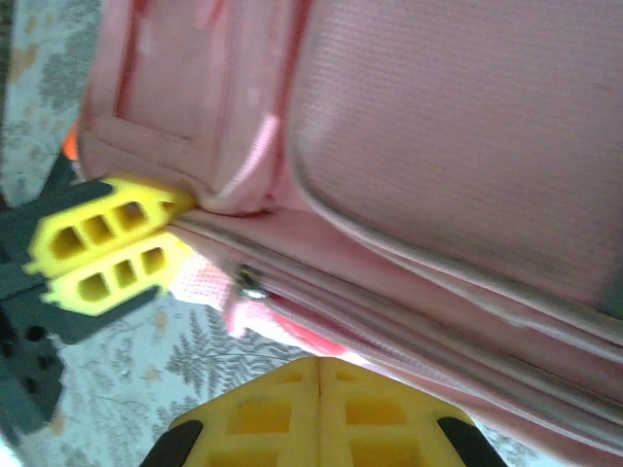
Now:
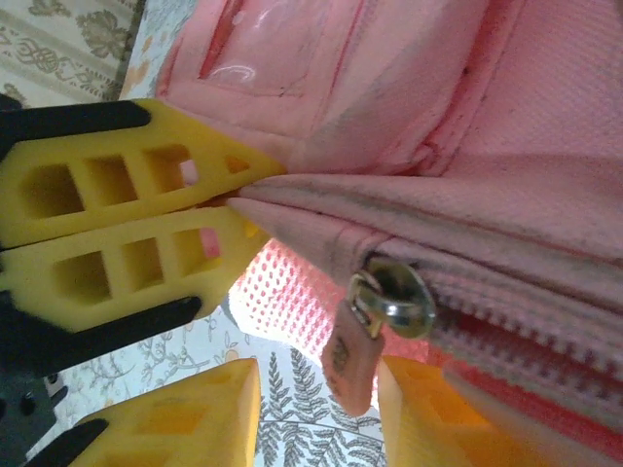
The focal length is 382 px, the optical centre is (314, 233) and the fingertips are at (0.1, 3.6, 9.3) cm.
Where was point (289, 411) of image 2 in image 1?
[209, 348]
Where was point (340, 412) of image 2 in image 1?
[243, 343]
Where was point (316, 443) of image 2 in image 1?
[229, 366]
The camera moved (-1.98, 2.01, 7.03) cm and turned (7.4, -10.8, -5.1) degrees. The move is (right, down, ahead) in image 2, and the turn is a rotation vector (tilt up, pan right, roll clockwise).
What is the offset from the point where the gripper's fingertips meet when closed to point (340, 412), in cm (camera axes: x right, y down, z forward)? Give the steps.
Match in image 1: (243, 343)
Lens distortion: small
Corrected for the turn = (243, 343) rotated by (-7.4, 10.8, 5.1) degrees = (302, 392)
Shift in x = 302 - 340 = -38 px
Pixels from centre = 302 - 314 = -12 px
Depth = (focal length · move right - pixels from centre · move ahead) / shift = (382 · (-1.98) - (-12) · 7.03) / (-38) = (-756.36 - (-84.36)) / (-38) = -672 / (-38) = 17.7 cm
Right of the camera = (x - centre x) · depth / focal length = (340 - 314) · 17.7 / 382 = 1.2 cm
Down from the camera = (y - centre y) · depth / focal length = (412 - 233) · 17.7 / 382 = 8.3 cm
Offset = (right, down, depth) - fingertips = (1.2, 8.3, 17.7) - (0.1, 3.6, 9.3) = (1.1, 4.7, 8.4) cm
If I closed now, would that point be between the fingertips? no
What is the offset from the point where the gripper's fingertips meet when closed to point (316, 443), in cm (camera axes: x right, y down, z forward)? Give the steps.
Match in image 1: (229, 366)
Lens distortion: small
Corrected for the turn = (229, 366) rotated by (-7.4, 10.8, 5.1) degrees = (286, 414)
Shift in x = 286 - 316 = -30 px
Pixels from centre = 286 - 314 = -28 px
Depth = (focal length · move right - pixels from centre · move ahead) / shift = (382 · (-1.98) - (-28) · 7.03) / (-30) = (-756.36 - (-196.84)) / (-30) = -559.52 / (-30) = 18.7 cm
Right of the camera ≈ 0.1 cm
Down from the camera ≈ 10.5 cm
Offset = (right, down, depth) - fingertips = (0.1, 10.5, 18.7) - (0.1, 3.6, 9.3) = (0.0, 6.9, 9.4) cm
If I closed now, would that point be between the fingertips? no
